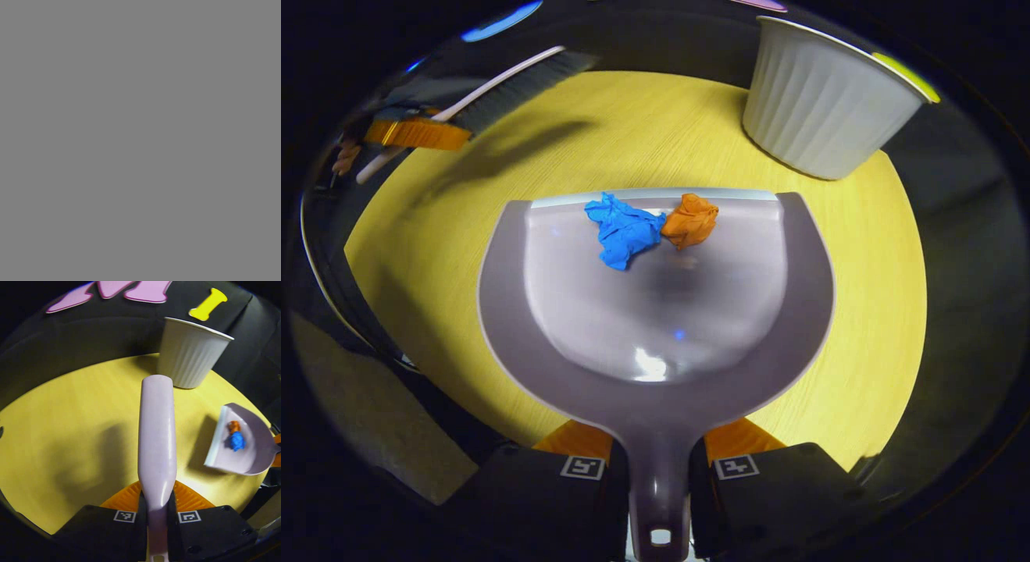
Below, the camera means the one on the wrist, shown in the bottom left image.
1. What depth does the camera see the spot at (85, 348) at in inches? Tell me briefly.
12.5 in or so.
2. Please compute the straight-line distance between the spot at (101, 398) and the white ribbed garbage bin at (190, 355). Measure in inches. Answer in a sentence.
My estimate is 10.1 in.
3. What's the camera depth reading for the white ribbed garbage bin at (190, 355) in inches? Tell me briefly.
Roughly 9.6 in.
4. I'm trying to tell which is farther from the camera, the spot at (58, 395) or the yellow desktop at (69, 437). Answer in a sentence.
My answer is the spot at (58, 395).
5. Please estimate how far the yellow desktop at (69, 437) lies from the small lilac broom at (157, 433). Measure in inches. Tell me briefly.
~8.9 in
